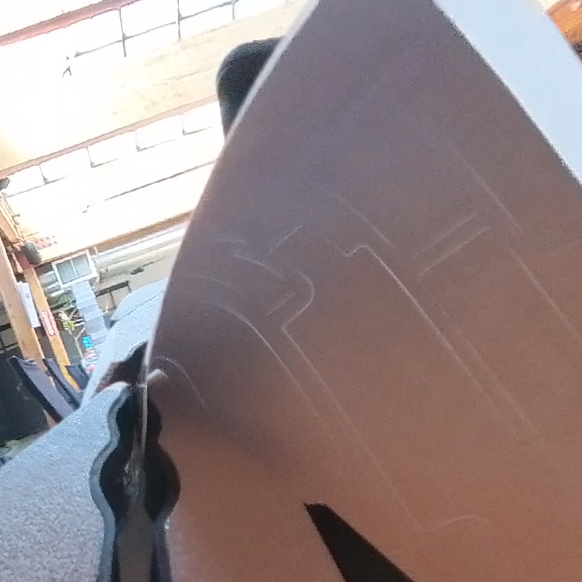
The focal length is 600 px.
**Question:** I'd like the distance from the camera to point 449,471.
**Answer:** 3.8 inches

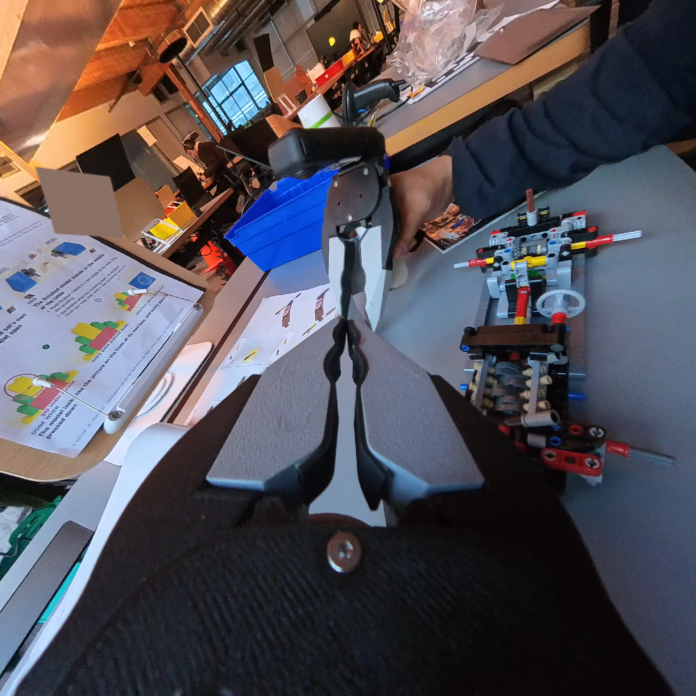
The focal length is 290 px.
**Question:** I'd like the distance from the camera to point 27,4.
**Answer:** 128.1 inches

